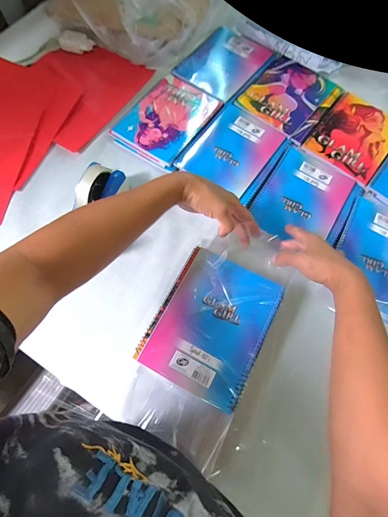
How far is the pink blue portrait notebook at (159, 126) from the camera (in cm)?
61.3
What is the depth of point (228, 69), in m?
0.672
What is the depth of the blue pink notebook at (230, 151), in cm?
58.9
